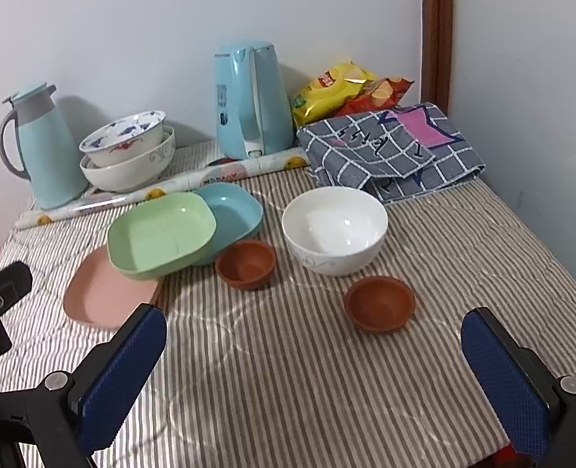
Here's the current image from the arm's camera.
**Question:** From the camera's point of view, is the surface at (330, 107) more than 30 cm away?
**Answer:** yes

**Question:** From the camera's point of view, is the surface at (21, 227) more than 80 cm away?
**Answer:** no

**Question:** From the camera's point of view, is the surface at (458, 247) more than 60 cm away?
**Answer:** no

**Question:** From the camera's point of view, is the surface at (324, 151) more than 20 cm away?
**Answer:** yes

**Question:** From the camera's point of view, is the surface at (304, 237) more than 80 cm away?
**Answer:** no

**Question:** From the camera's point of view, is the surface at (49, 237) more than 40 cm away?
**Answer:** yes

